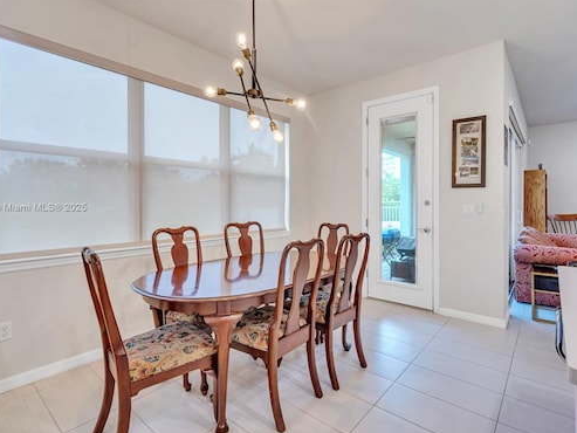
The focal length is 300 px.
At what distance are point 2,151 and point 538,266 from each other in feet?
15.4

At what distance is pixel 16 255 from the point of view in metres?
2.10

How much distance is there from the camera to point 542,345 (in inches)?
92.3

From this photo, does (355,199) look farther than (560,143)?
No

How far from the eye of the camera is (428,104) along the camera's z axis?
3.11 metres

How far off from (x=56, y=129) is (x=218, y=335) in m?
1.90

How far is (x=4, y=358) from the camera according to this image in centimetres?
206

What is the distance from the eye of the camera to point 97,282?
1300 millimetres

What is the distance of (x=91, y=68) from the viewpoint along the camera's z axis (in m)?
2.40

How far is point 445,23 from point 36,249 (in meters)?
3.55

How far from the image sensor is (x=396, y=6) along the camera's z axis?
2222 millimetres

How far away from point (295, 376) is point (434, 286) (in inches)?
74.0

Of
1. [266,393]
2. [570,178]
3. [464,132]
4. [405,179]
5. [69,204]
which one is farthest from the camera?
[570,178]

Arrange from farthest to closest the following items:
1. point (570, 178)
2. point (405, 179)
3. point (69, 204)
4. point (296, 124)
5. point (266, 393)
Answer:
1. point (570, 178)
2. point (296, 124)
3. point (405, 179)
4. point (69, 204)
5. point (266, 393)

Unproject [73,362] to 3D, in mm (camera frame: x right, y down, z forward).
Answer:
(-1509, 1026, 2306)

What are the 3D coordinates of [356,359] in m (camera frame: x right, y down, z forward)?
(0.52, 1.07, 2.26)

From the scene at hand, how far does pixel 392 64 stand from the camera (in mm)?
3191

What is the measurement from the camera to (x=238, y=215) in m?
3.38

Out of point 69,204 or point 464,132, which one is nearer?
point 69,204

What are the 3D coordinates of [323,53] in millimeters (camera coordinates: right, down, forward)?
(367, -1656, 3005)

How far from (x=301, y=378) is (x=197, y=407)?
652 mm

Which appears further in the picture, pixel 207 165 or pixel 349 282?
pixel 207 165

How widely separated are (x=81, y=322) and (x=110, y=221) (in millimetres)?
749
